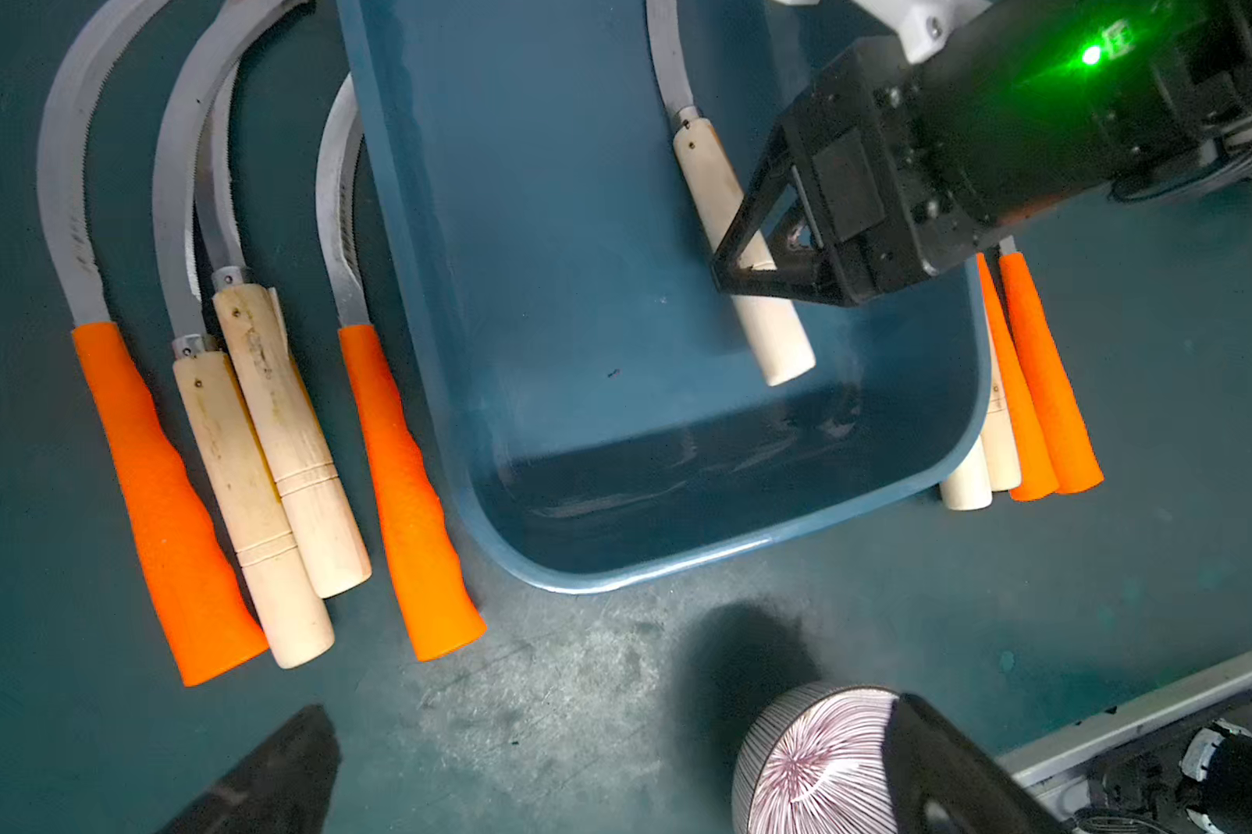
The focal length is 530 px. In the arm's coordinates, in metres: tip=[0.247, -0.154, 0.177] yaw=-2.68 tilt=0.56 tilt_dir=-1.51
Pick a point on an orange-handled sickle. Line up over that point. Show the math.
Orange-handled sickle: pixel (215, 635)
Going straight down, the gripper lands at: (511, 572)
Gap right in the image ≈ -0.122 m
Gap up in the image ≈ -0.015 m
Image right, in the arm's axes = (cos(yaw), sin(yaw)) = (cos(-2.68), sin(-2.68)) = (-0.895, -0.445)
Image up, in the arm's axes = (-sin(yaw), cos(yaw)) = (0.445, -0.895)
Move = gap right · image right + gap up · image up = -0.122 · (-0.895, -0.445) + (-0.015) · (0.445, -0.895) = (0.103, 0.068) m
New position = tip + move = (0.247, -0.154) + (0.103, 0.068) = (0.350, -0.086) m
Distance to move = √(0.103² + 0.068²) = 0.123 m
Lined up already (within 0.02 m)? 0.123 ≥ 0.02, so no
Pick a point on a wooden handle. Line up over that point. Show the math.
Wooden handle: pixel (247, 307)
Going straight down, the gripper lands at: (511, 572)
Gap right in the image ≈ -0.111 m
Gap up in the image ≈ 0.111 m
Image right, in the arm's axes = (cos(yaw), sin(yaw)) = (cos(-2.68), sin(-2.68)) = (-0.895, -0.445)
Image up, in the arm's axes = (-sin(yaw), cos(yaw)) = (0.445, -0.895)
Move = gap right · image right + gap up · image up = -0.111 · (-0.895, -0.445) + 0.111 · (0.445, -0.895) = (0.149, -0.050) m
New position = tip + move = (0.247, -0.154) + (0.149, -0.050) = (0.396, -0.204) m
Distance to move = √(0.149² + (-0.050)²) = 0.157 m
Lined up already (within 0.02 m)? 0.157 ≥ 0.02, so no
